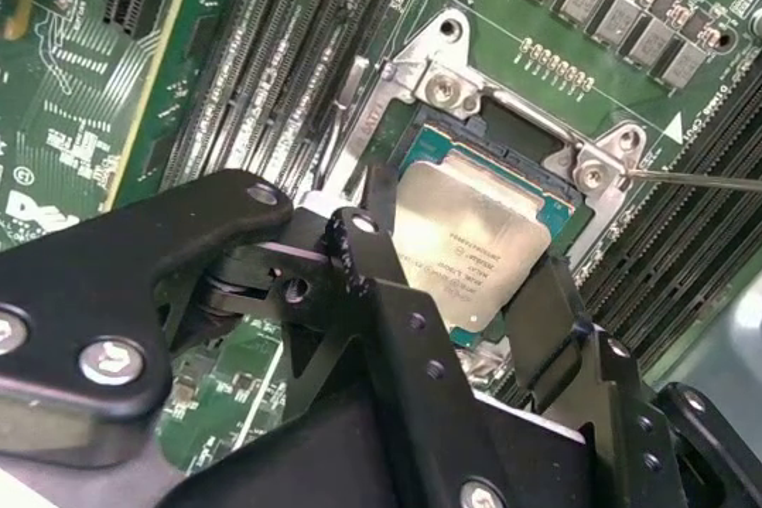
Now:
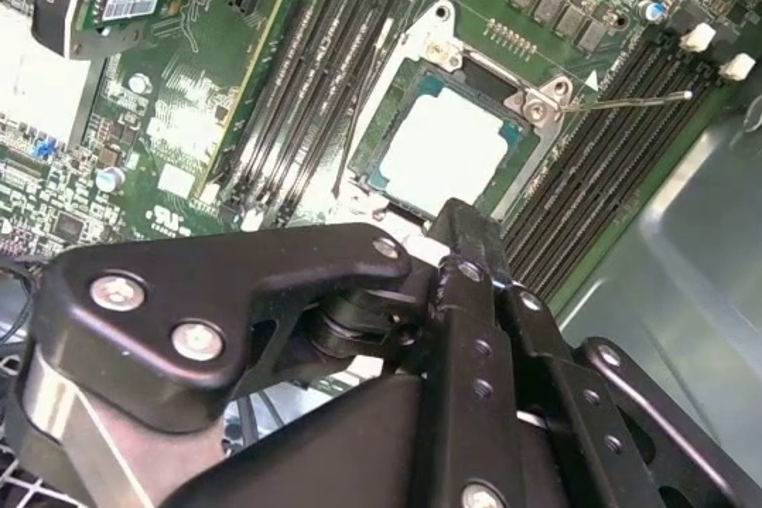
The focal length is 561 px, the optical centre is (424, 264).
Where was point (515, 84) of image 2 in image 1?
[561, 137]
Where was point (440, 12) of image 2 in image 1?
[446, 28]
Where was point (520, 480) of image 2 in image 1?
on the gripper
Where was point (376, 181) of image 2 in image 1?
hidden
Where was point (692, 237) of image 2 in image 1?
out of view
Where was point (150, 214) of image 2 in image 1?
hidden
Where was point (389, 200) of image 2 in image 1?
hidden
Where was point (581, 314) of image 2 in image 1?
hidden
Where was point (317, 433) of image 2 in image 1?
on the gripper
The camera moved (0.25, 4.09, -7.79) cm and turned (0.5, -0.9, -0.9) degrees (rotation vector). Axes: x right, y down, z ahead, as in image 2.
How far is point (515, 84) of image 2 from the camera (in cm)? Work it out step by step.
Match in image 1: (561, 137)
Lens distortion: small
Corrected for the turn = (561, 137) rotated by (-0.5, 0.9, 0.9) degrees = (572, 144)
Parallax in y = 144 − 84 = 60 px
Pixels from centre = 144 − 264 = -120 px
Depth = (focal length × move down − pixels from centre × move ahead) ÷ parallax = (561 × 4.09 − (-120) × (-7.79)) ÷ 60 = (2294.49 − 934.8) ÷ 60 = 1359.69 ÷ 60 = 22.7 cm
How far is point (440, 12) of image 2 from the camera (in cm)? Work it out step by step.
Match in image 1: (446, 28)
Lens distortion: small
Corrected for the turn = (446, 28) rotated by (-0.5, 0.9, 0.9) degrees = (458, 34)
Parallax in y = 34 − 12 = 22 px
Pixels from centre = 34 − 264 = -230 px
Depth = (focal length × move down − pixels from centre × move ahead) ÷ parallax = (561 × 4.09 − (-230) × (-7.79)) ÷ 22 = (2294.49 − 1791.7) ÷ 22 = 502.79 ÷ 22 = 22.9 cm
